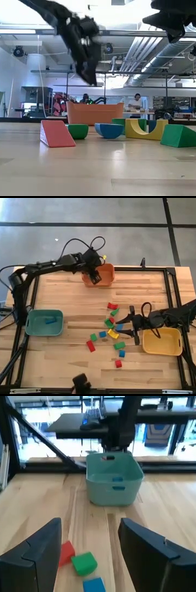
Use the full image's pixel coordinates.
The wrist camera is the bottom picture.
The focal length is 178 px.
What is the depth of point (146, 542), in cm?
7.2
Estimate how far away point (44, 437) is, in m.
0.577
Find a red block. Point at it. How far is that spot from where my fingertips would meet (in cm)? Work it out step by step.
Where the fingertips would meet: pixel (92, 525), depth ≈ 10.9 cm
Red block: pixel (66, 551), depth ≈ 32.2 cm
Forward = object depth - fingertip depth = 32.2 - 10.9 = 21.3 cm
Right of the fingertips ≈ -2.7 cm
Down from the fingertips ≈ 8.5 cm
Straight-line distance = √(forward² + right² + down²) = √(21.3² + (-2.7)² + 8.5²) = 23.1 cm
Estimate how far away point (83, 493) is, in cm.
52.8
